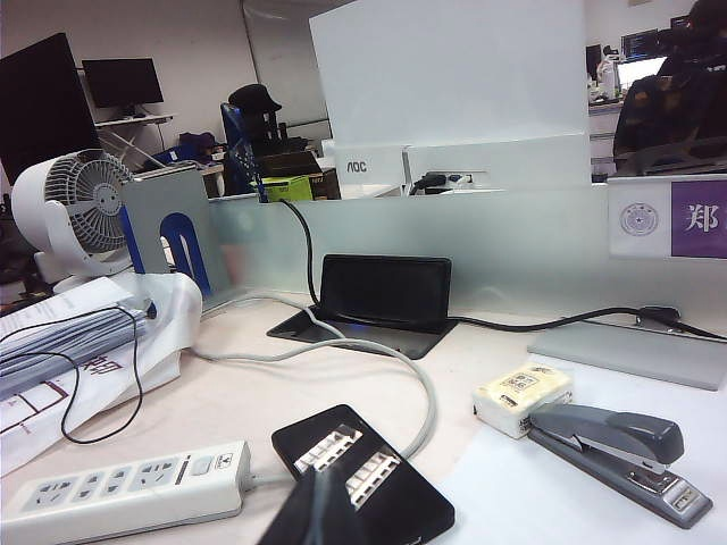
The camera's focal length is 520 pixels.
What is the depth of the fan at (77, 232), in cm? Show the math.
Actual span: about 23.1 cm
Edge pixels: (67, 155), (83, 275)
Span in pixels = sqrt((83 - 67)^2 + (275 - 155)^2) = 121 px
Depth = focal length * actual span / span in pixels = 520 * 23.1 / 121 = 99.3 cm
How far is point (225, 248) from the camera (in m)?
0.982
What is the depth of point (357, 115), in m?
0.983
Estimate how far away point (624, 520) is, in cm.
34.8
